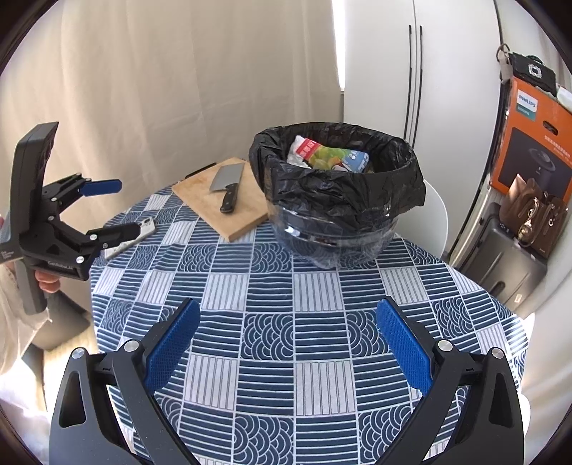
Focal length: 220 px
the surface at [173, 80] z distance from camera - 0.595 m.
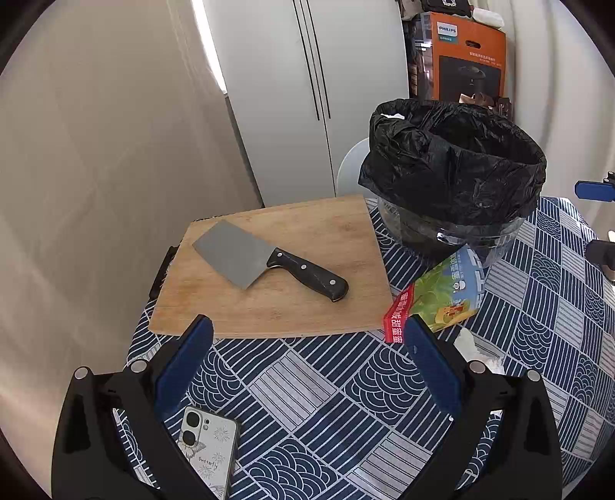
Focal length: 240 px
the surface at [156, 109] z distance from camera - 0.559 m.
